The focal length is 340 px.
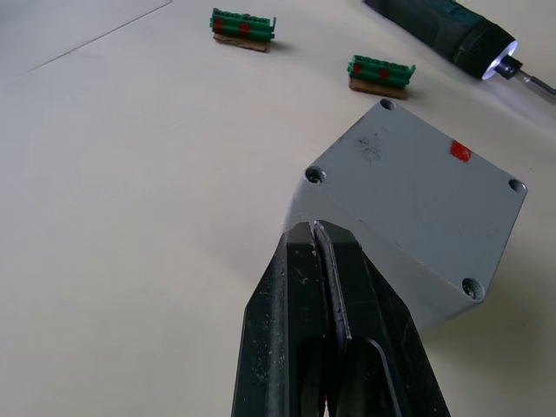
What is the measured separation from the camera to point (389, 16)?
307 millimetres

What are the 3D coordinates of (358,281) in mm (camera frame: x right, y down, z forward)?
(16, 14, 67)

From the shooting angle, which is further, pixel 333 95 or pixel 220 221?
pixel 333 95

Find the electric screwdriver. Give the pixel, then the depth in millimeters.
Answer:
(443, 29), 278 millimeters

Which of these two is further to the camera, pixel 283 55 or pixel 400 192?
pixel 283 55

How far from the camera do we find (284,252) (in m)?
0.075

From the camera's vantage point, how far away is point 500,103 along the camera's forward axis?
289 mm

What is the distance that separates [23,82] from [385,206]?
21.6 cm

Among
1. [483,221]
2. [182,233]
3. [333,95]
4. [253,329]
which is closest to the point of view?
[253,329]

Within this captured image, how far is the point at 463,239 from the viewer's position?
123 millimetres

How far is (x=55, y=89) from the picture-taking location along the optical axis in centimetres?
20.1

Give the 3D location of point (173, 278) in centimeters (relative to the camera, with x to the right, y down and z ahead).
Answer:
(-4.8, 3.2, 15.3)

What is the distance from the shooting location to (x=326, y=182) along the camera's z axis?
127 millimetres

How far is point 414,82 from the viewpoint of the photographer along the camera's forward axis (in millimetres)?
277

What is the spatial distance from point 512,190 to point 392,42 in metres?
0.215

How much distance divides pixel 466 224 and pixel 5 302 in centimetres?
18.3

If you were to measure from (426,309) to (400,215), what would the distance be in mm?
37

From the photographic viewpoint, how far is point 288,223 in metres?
0.132
